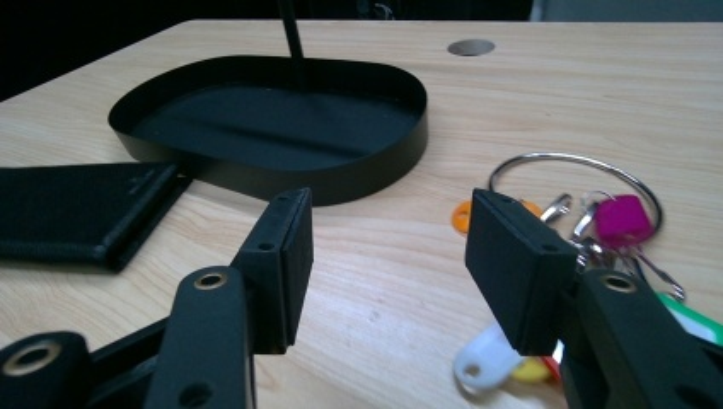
Query: Seen from the wrist camera, is moving the black wallet toward the pink tag a move to the right or to the left?
Result: Right
Query: Is a finger opening of 5 centimetres too small for the pink tag? Return a boolean.
Result: False
